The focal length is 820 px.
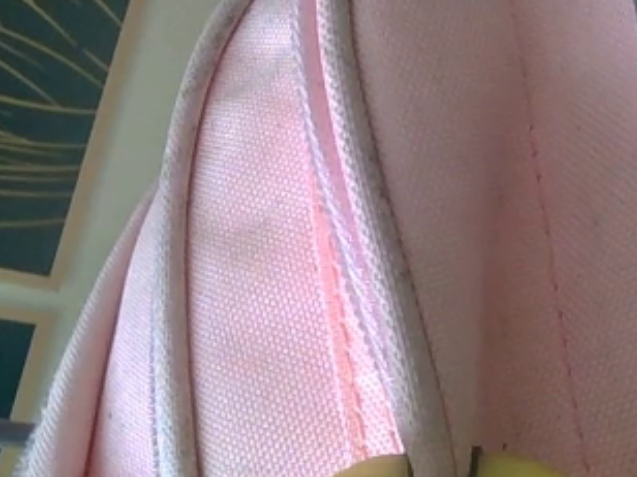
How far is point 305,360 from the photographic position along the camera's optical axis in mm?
117

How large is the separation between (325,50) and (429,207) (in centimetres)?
2.4

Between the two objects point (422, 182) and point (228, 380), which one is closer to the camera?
point (422, 182)

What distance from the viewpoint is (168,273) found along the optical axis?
0.131 meters

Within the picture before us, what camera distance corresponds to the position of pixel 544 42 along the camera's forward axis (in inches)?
4.61

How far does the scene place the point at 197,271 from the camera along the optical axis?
13.2 centimetres

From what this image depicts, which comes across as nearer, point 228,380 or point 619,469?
point 619,469

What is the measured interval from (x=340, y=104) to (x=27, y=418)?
731mm

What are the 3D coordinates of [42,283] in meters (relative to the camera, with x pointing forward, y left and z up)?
(0.759, 0.240, -0.039)

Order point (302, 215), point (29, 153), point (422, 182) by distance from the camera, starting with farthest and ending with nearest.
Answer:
point (29, 153) > point (302, 215) > point (422, 182)

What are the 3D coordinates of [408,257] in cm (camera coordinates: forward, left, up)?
(9.6, -1.1, -0.2)

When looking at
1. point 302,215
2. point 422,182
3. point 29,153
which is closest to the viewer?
point 422,182

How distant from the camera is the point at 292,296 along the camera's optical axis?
121 mm

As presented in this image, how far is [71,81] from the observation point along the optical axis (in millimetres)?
757

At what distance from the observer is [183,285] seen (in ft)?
0.432

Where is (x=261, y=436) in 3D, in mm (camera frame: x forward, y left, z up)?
(119, 8, -28)

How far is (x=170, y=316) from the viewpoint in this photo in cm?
12.9

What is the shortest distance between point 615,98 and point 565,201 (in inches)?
0.65

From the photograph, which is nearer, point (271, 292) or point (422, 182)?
point (422, 182)

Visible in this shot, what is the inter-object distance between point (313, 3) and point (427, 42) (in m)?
0.016

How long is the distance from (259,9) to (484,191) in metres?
0.054

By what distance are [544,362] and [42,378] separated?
0.720 metres

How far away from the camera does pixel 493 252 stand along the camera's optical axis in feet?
0.358
